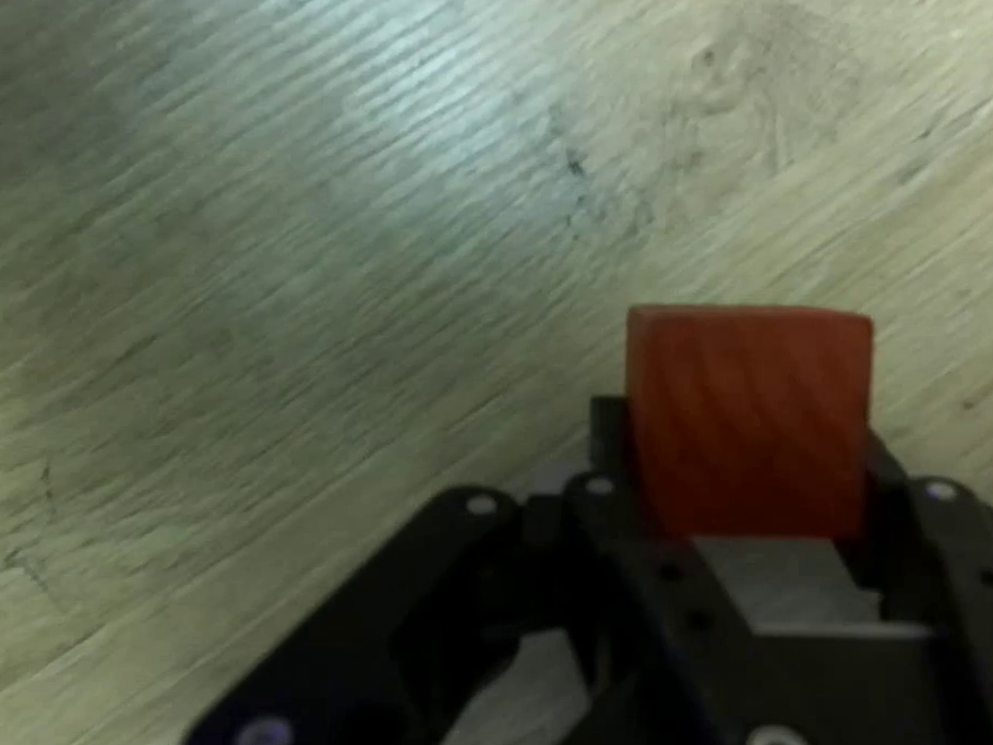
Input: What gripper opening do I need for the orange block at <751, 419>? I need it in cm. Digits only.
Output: 4.0
